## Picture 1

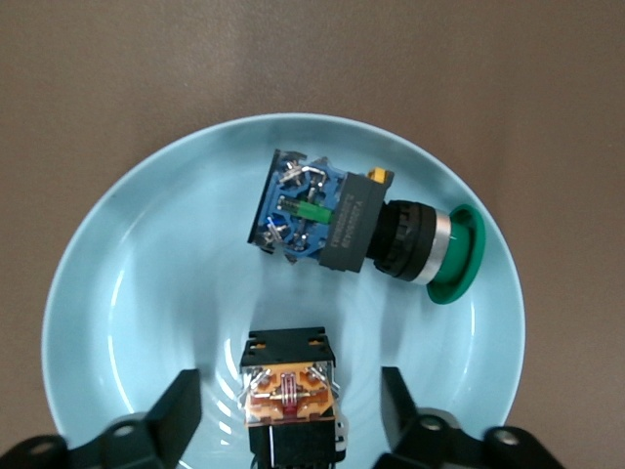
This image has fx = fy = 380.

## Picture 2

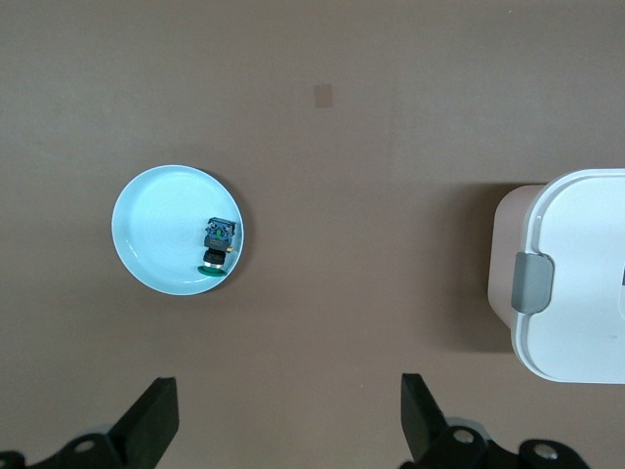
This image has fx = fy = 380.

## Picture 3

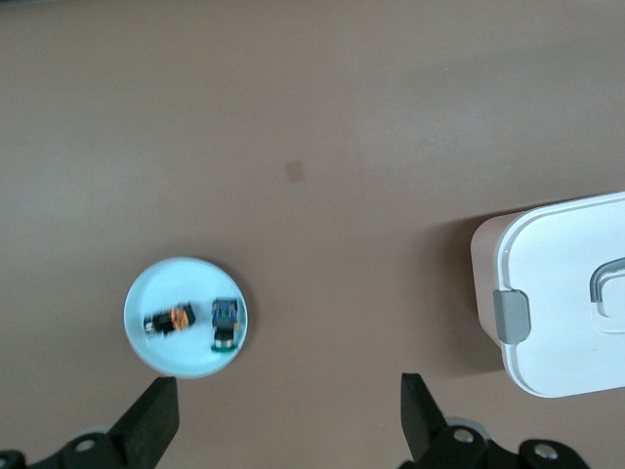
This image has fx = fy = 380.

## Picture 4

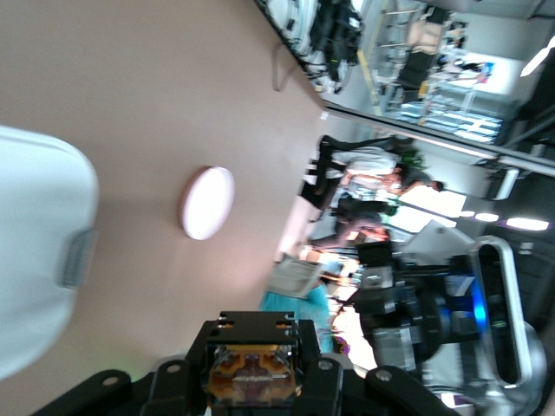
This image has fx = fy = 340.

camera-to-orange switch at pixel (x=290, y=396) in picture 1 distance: 5.3 inches.
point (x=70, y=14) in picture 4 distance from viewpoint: 16.2 inches.
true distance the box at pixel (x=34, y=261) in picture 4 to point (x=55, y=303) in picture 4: 2.4 inches.
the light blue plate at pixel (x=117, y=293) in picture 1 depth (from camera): 5.9 inches.
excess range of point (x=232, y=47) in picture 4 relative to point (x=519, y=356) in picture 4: 18.3 inches.
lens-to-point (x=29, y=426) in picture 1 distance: 6.3 inches.
